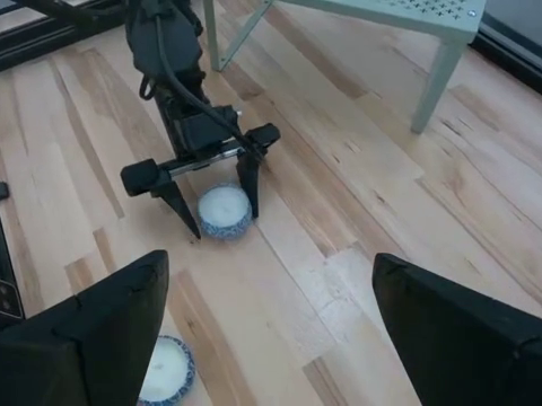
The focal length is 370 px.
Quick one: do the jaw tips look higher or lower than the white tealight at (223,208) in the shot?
Lower.

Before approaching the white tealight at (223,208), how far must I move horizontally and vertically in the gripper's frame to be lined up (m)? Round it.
Left: 0.03 m, then down: 0.09 m.

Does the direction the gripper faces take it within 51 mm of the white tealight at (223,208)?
Nope.

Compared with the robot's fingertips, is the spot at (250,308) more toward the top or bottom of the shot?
Bottom.

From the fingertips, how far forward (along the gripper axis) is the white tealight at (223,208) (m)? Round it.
0.29 m.

